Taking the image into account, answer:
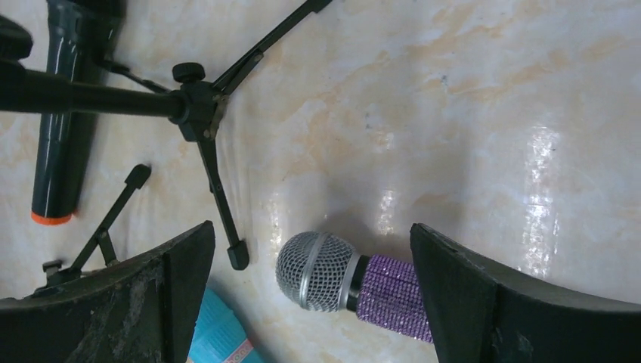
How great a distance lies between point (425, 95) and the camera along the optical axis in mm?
199

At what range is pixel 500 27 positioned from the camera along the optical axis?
179 millimetres

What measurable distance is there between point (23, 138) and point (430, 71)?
43.0cm

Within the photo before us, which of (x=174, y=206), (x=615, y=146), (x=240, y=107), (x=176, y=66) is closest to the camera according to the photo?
(x=615, y=146)

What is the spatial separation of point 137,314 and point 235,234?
6.83 inches

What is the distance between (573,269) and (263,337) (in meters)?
0.225

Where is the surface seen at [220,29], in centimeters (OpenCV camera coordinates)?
(-7.6, -11.7, 24.7)

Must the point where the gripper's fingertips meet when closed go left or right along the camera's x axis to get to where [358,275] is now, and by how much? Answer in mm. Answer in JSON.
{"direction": "right", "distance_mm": 26}

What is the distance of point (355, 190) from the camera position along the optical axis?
22.4 centimetres

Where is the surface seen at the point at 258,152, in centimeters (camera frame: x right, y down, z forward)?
(-4.8, -2.4, 24.9)

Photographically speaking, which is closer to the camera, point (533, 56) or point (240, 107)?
point (533, 56)

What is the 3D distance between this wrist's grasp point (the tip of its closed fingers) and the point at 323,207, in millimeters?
86

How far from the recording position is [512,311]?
0.072 metres

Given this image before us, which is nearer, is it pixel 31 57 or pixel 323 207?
pixel 323 207

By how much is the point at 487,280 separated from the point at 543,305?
21 mm

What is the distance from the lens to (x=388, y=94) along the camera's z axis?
207 mm

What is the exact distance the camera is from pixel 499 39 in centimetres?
18.0

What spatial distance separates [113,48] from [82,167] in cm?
12.0

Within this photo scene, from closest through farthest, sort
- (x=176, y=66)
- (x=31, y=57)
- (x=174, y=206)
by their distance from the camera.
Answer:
(x=176, y=66) < (x=174, y=206) < (x=31, y=57)

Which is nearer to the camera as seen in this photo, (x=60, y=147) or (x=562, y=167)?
(x=562, y=167)

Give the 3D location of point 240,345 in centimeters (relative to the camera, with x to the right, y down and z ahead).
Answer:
(-6.2, 12.4, 25.0)

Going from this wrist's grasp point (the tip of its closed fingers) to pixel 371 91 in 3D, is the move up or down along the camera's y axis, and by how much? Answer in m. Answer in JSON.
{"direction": "up", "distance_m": 0.080}

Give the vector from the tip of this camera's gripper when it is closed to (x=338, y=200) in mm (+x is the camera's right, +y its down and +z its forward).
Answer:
(16, -9, 80)

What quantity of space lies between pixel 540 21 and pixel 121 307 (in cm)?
22.3

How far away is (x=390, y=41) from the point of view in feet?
0.663

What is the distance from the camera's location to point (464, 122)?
0.632 ft

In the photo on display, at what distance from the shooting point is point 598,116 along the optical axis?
168mm
